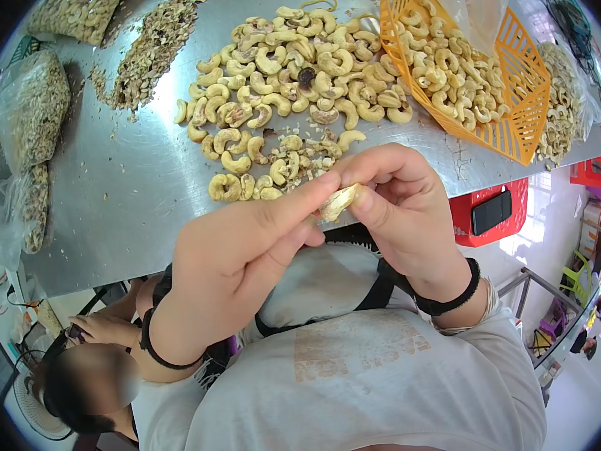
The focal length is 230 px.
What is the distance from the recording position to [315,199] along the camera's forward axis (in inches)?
4.18

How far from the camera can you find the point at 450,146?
201mm

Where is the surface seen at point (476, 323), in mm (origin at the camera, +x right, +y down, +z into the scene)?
(205, 116, 194)

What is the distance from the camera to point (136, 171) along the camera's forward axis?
0.658 feet

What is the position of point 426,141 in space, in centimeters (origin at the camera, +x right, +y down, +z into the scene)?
(12.8, -8.7, 20.0)

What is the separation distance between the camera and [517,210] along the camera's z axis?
18.03 inches

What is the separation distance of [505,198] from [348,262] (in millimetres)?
512

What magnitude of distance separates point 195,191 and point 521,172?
16.47 inches

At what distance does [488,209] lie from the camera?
1.406ft

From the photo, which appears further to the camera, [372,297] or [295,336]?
[372,297]

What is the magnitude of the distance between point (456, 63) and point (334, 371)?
30.8cm

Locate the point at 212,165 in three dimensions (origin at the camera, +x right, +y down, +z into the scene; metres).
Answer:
(-0.084, -0.057, 0.204)

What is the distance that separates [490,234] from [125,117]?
78.3 cm

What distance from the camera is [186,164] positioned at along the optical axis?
20.2 cm

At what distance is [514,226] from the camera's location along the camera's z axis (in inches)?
18.85

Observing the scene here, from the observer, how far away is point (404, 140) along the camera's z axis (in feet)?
0.65

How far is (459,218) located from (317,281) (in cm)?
44.8

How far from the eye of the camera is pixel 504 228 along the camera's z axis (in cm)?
47.3

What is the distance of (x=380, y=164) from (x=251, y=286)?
91 mm
